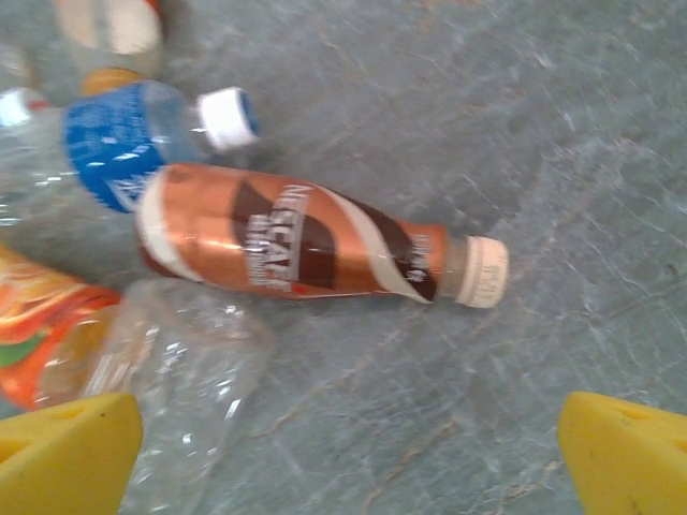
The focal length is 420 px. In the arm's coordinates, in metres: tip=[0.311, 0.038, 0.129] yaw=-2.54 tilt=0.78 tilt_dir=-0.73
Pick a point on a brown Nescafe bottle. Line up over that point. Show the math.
Brown Nescafe bottle: at (228, 227)
Going straight down, the gripper lands at: (402, 396)
Error right in the picture ≈ -0.065 m
Error up in the picture ≈ 0.069 m
Picture right, in the arm's axes = (cos(yaw), sin(yaw)) = (cos(-2.54), sin(-2.54)) = (-0.824, -0.566)
Picture up, in the arm's axes = (-sin(yaw), cos(yaw)) = (0.566, -0.824)
Move = error right × picture right + error up × picture up = -0.065 × (-0.824, -0.566) + 0.069 × (0.566, -0.824) = (0.093, -0.020) m
Goal = tip + move = (0.311, 0.038) + (0.093, -0.020) = (0.404, 0.018) m
Distance to move = √(0.093² + (-0.020)²) = 0.095 m
Already lined up (within 0.02 m)? 0.095 ≥ 0.02, so no
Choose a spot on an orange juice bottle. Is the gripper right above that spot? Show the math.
Orange juice bottle: at (56, 317)
Going straight down, the gripper lands at: (402, 396)
Error right in the picture ≈ -0.144 m
Error up in the picture ≈ 0.034 m
Picture right, in the arm's axes = (cos(yaw), sin(yaw)) = (cos(-2.54), sin(-2.54)) = (-0.824, -0.566)
Picture up, in the arm's axes = (-sin(yaw), cos(yaw)) = (0.566, -0.824)
Move = error right × picture right + error up × picture up = -0.144 × (-0.824, -0.566) + 0.034 × (0.566, -0.824) = (0.138, 0.053) m
Goal = tip + move = (0.311, 0.038) + (0.138, 0.053) = (0.449, 0.091) m
Distance to move = √(0.138² + 0.053²) = 0.148 m
Lined up (within 0.02 m)? 0.148 ≥ 0.02, so no
